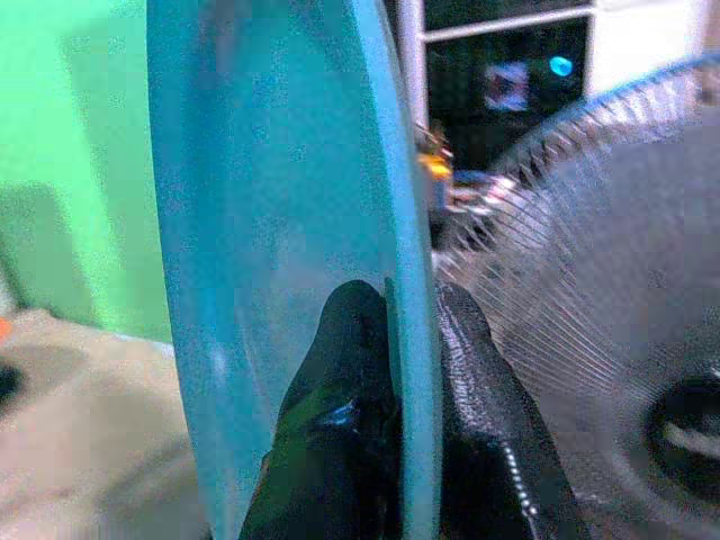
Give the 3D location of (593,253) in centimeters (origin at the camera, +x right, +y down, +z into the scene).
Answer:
(16.6, -0.9, 32.1)

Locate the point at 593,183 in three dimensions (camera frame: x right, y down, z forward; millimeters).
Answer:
(162, -57, 312)

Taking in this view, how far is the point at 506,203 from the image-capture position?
34.4 cm

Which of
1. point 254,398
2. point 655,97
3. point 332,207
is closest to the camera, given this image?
point 332,207

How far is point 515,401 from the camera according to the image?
64 mm

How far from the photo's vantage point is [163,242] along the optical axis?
20.3cm

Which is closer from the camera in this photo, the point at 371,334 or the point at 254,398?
the point at 371,334

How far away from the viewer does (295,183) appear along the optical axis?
0.422ft

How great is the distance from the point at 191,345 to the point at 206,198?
0.221ft

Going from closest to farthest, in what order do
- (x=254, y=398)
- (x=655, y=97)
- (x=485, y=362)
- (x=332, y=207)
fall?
1. (x=485, y=362)
2. (x=332, y=207)
3. (x=254, y=398)
4. (x=655, y=97)

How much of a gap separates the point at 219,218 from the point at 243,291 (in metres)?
0.032

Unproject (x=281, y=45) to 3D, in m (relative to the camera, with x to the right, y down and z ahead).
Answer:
(-0.020, -0.057, 0.117)

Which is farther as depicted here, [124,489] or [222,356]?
[124,489]

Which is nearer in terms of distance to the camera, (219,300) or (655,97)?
(219,300)

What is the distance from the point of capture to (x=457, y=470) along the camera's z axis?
0.060 m

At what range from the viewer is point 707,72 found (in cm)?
26.5

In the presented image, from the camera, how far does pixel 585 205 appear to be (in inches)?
12.49

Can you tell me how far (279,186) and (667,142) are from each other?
0.895 feet

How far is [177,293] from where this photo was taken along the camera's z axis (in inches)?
8.08

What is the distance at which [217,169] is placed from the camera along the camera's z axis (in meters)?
0.178

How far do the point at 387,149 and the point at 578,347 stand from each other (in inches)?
13.08

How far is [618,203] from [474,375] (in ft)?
0.973

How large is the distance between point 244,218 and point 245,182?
0.049 feet
